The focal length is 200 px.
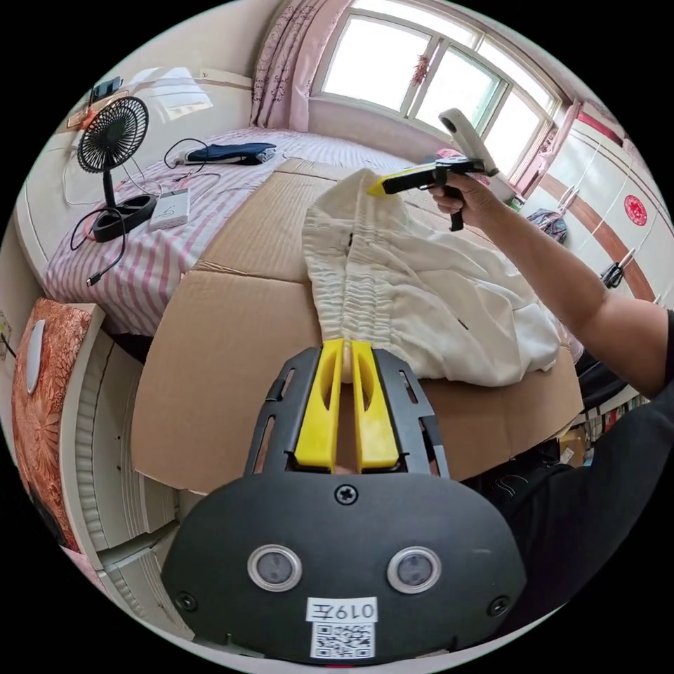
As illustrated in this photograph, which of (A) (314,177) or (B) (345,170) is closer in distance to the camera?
(A) (314,177)

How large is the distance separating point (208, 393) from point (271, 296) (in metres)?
0.141

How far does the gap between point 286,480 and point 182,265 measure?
1.173 ft

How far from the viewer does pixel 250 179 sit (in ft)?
1.446

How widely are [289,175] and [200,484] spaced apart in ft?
2.477

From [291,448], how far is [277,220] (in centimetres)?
40.2

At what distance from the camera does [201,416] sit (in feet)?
0.518

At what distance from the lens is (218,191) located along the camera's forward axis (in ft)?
1.230

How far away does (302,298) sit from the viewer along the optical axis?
0.256m

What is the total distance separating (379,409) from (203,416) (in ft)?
0.584

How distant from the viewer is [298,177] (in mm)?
486

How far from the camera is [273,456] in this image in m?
0.060

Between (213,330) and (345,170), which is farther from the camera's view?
(345,170)

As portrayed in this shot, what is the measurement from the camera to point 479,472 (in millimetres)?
199

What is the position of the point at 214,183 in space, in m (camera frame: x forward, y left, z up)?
(0.395, 0.375, 0.466)

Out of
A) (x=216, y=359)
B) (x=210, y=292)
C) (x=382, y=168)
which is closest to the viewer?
(x=216, y=359)

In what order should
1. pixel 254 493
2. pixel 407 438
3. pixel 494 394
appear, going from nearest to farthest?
pixel 254 493, pixel 407 438, pixel 494 394

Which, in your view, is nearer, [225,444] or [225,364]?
[225,444]

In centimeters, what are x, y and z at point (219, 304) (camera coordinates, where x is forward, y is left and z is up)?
(22.0, 15.5, 4.8)

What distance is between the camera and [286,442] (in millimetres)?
65

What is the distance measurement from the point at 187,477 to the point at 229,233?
36.6 centimetres

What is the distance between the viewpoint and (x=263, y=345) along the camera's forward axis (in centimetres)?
21.2

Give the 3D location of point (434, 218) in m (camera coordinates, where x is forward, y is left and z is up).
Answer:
(0.574, -0.329, 0.435)
